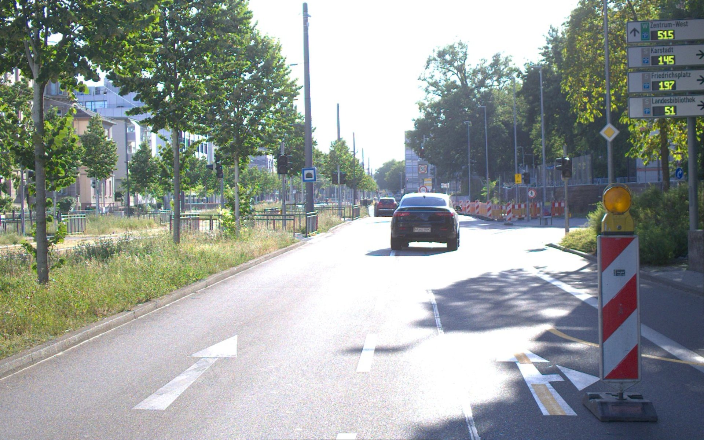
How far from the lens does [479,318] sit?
16352 mm

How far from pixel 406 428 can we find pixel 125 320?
695 cm

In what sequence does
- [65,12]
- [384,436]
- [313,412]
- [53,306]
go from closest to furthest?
[384,436]
[313,412]
[53,306]
[65,12]

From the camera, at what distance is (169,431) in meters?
8.42

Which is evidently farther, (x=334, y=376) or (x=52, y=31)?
(x=52, y=31)

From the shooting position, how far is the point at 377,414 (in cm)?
909

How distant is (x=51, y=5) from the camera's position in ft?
57.1

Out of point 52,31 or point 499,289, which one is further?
point 499,289

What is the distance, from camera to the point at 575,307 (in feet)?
58.9

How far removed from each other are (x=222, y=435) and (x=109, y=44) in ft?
31.0

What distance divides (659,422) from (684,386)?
7.12 feet

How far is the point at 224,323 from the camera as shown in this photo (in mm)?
15500

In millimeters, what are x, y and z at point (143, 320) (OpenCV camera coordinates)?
(-2568, 1296, 15624)

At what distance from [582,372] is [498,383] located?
3.80 ft

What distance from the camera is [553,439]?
8.34 meters

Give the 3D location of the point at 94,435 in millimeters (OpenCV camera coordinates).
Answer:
(-1688, 1445, 8303)

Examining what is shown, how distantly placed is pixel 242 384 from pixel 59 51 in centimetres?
768

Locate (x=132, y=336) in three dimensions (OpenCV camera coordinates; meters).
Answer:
(-2.43, 1.35, 14.05)

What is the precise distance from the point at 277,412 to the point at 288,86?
27469mm

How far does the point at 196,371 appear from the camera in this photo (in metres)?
11.3

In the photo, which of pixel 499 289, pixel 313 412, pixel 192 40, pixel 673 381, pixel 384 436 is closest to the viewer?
pixel 384 436

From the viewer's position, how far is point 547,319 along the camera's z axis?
53.3 ft

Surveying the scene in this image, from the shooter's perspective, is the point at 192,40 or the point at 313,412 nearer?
the point at 313,412
